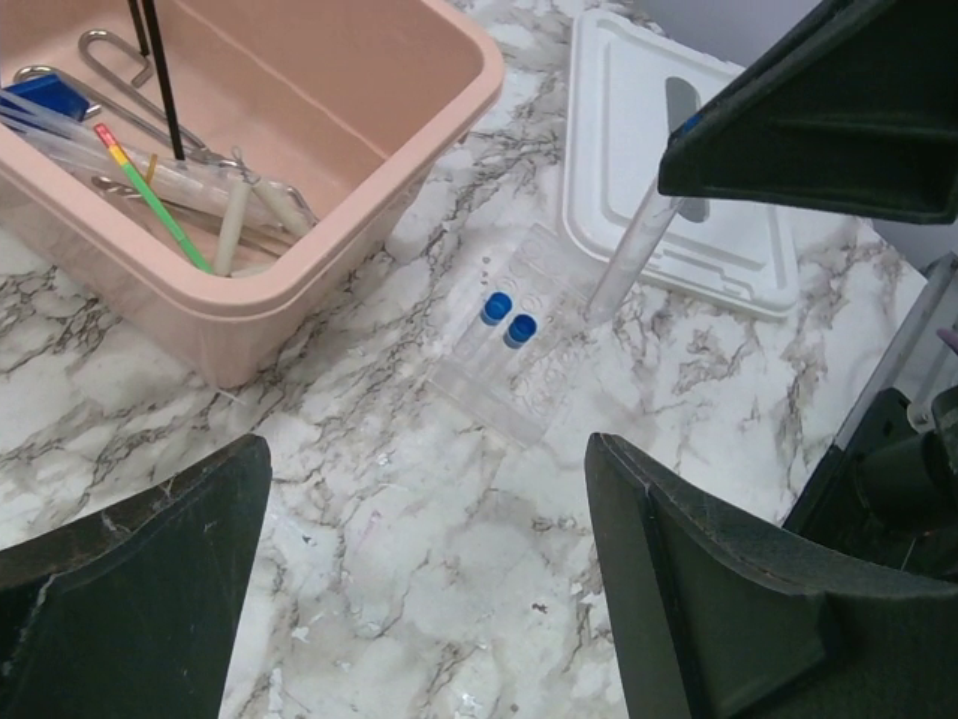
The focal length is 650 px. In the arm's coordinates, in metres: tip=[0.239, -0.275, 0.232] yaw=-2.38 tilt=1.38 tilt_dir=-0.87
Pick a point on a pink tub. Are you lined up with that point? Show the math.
Pink tub: at (343, 86)
Going straight down, the gripper lands at: (314, 596)
Gap right in the picture ≈ -0.022 m, ignoring height (the point only appears right of the landing spot because of the viewpoint)
Gap up in the picture ≈ 0.281 m
Picture right, in the arm's axes = (cos(yaw), sin(yaw)) = (cos(-2.38), sin(-2.38)) = (-0.724, -0.690)
Picture up, in the arm's axes = (-sin(yaw), cos(yaw)) = (0.690, -0.724)
Move = gap right · picture right + gap up · picture up = -0.022 · (-0.724, -0.690) + 0.281 · (0.690, -0.724) = (0.210, -0.188) m
Goal = tip + move = (0.239, -0.275) + (0.210, -0.188) = (0.449, -0.463) m
Length of the move = √(0.210² + (-0.188)²) = 0.282 m
Lined up (within 0.02 m)? 0.282 ≥ 0.02, so no
